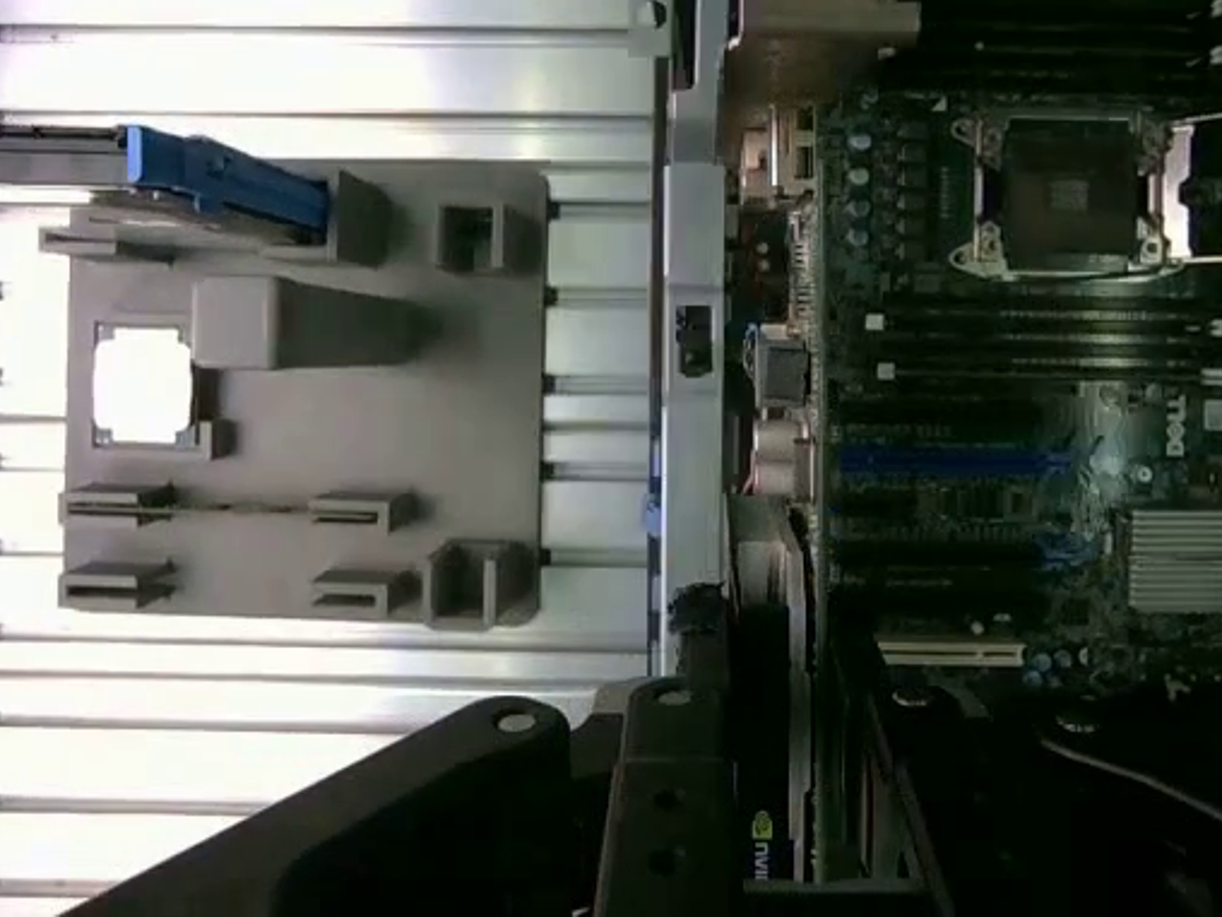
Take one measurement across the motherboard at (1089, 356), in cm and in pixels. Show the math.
Physical size ≈ 25.5 cm
Edge pixels: (1080, 686), (1096, 102)
Size in pixels = √((1096 − 1080)² + (686 − 102)²) = 584 px
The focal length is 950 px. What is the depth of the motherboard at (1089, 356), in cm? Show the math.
Depth = focal length × physical size ÷ size in pixels = 950 × 25.5 ÷ 584 = 41.5 cm
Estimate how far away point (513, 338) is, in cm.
43.0
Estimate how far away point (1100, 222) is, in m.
0.410
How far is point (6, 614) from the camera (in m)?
0.441
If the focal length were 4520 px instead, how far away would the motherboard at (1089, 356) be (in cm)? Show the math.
Depth = focal length × physical size ÷ size in pixels = 4520 × 25.5 ÷ 584 = 197.4 cm
